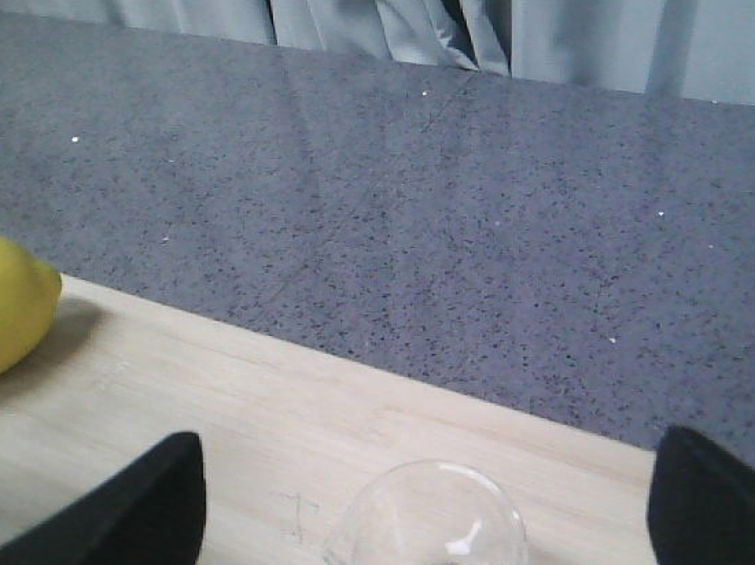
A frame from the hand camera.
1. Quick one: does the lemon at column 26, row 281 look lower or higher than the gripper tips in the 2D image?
higher
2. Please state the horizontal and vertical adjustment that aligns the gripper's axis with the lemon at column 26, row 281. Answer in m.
0.178 metres left, 0.028 metres down
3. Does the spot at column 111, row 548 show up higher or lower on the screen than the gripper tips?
lower
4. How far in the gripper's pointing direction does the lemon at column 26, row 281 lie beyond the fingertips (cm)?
approx. 18.4 centimetres
